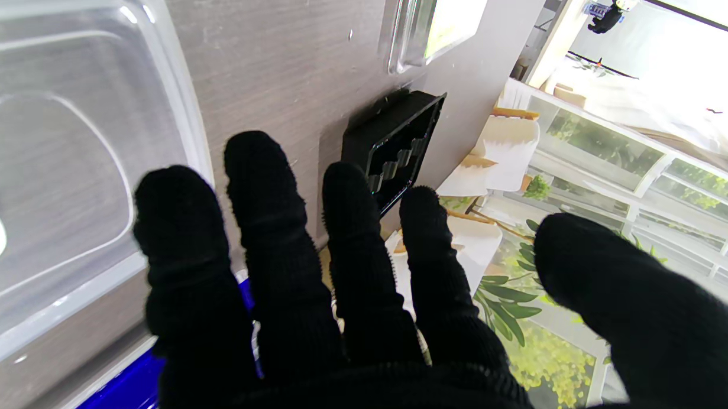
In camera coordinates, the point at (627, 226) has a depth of 85.5cm.
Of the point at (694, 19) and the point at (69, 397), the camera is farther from the point at (694, 19).
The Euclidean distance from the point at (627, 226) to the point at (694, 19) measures 361.1cm.
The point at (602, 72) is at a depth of 336.1cm.
